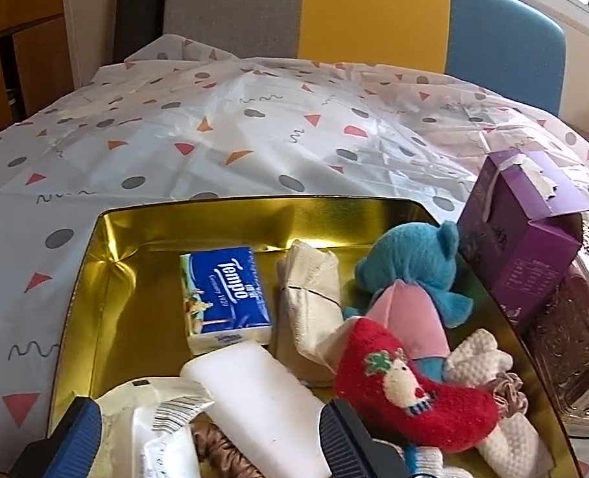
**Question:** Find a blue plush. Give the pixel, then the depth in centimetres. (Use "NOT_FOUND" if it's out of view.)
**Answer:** <414, 259>, 27 centimeters

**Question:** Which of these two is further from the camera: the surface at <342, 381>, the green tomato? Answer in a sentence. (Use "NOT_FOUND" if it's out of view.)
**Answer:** NOT_FOUND

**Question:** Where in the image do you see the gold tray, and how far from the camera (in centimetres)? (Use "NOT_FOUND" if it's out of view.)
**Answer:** <76, 311>, 21 centimeters

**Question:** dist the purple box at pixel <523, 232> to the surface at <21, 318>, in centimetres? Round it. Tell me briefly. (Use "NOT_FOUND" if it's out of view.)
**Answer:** Looks like 37 centimeters.

